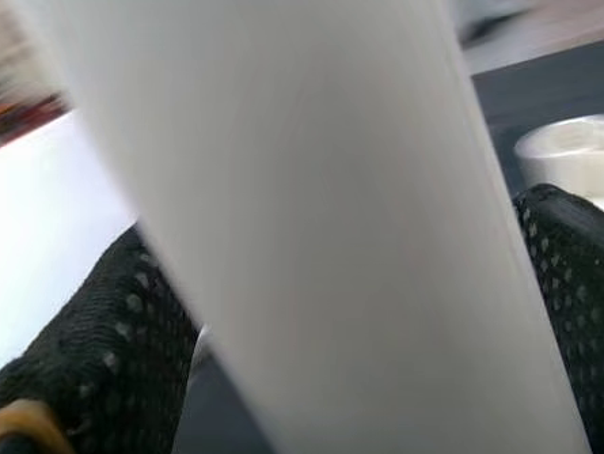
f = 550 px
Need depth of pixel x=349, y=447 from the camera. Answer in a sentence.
The distance from the camera to pixel x=349, y=447 is 63 millimeters.
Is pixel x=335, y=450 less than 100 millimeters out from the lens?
Yes.
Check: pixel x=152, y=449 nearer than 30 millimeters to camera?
No.
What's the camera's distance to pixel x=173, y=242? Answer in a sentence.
Judging by eye, pixel x=173, y=242 is 59 millimeters from the camera.
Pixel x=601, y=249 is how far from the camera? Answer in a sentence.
The camera is separated from pixel x=601, y=249 by 68 millimeters.
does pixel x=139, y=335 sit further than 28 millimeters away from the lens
Yes.
